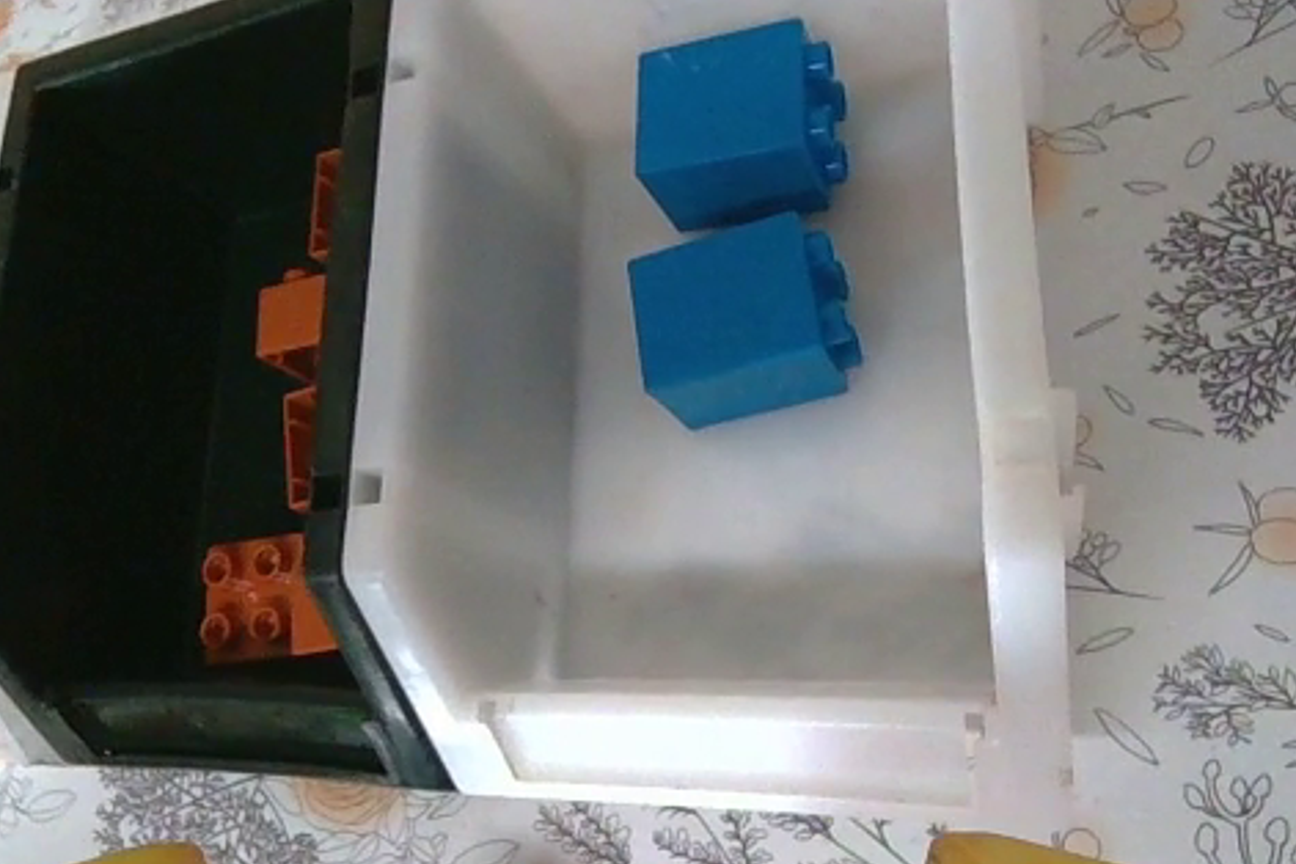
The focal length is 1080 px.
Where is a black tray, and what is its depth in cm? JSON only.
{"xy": [136, 268], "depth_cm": 30.1}
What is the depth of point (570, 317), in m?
0.273
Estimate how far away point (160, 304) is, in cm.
30.9
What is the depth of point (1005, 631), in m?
0.160
